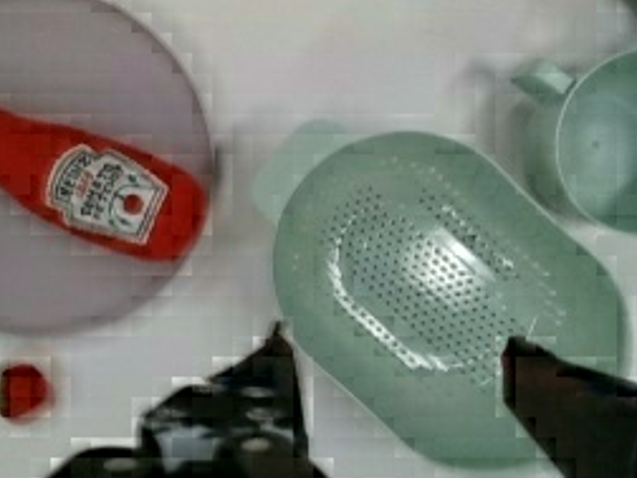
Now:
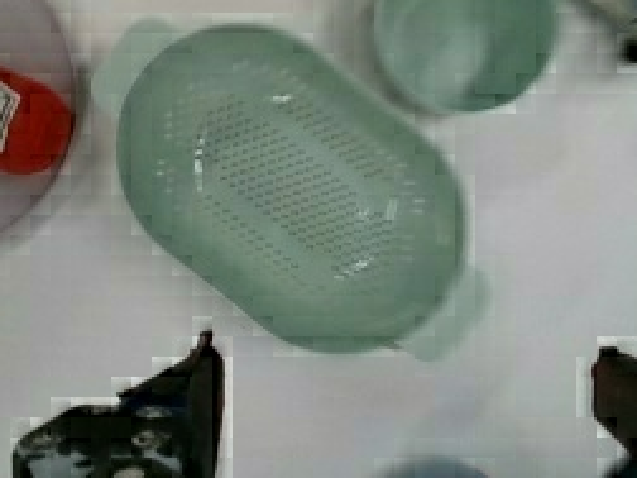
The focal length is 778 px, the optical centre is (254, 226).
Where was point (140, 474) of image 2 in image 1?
on the gripper
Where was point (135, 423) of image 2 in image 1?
on the gripper
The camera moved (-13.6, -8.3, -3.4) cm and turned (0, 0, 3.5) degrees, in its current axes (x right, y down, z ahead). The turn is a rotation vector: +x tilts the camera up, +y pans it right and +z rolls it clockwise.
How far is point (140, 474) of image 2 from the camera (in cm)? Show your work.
Match in image 1: it moves with the camera, so can't triangulate
Depth by eye ~ 10.1 cm
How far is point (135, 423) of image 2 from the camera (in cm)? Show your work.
Match in image 1: it moves with the camera, so can't triangulate
Depth by eye ~ 11.9 cm
